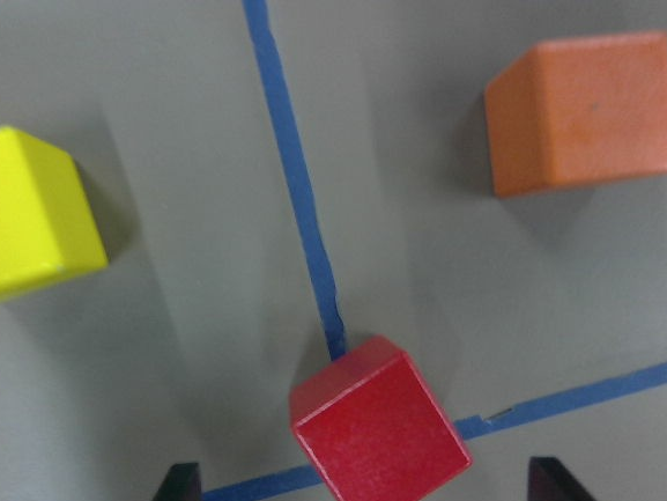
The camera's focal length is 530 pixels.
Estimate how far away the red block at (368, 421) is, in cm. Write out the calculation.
Real size ≈ 6.7 cm
Opposite edges: (332, 364), (418, 500)
Size in pixels = sqrt((418 - 332)^2 + (500 - 364)^2) = 161 px
Depth = focal length * real size / size in pixels = 530 * 6.7 / 161 = 22.1 cm
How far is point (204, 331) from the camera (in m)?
0.25
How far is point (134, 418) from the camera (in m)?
0.25
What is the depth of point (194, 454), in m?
0.25
